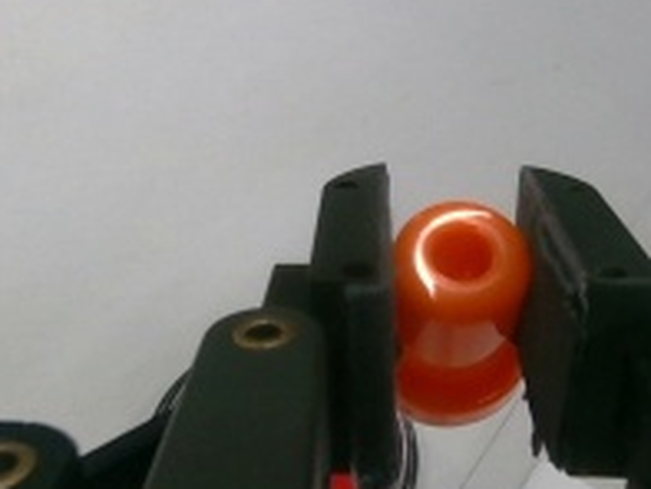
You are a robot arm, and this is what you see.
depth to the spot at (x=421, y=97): 31 cm
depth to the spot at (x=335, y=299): 8 cm
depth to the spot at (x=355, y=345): 8 cm
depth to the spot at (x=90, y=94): 29 cm
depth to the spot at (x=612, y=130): 31 cm
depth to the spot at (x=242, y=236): 25 cm
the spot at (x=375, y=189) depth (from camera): 10 cm
